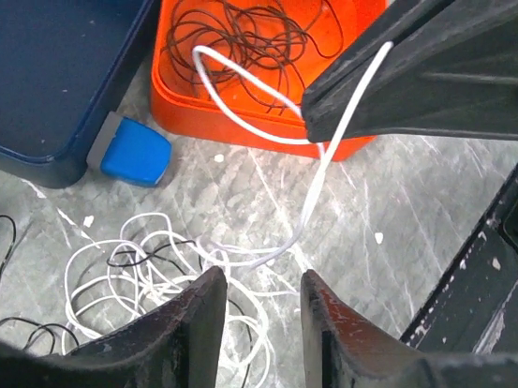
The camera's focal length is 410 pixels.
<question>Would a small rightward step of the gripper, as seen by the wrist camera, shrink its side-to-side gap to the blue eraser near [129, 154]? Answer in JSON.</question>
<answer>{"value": "no"}</answer>
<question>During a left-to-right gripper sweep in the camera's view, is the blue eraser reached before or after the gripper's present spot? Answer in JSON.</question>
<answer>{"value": "before"}</answer>
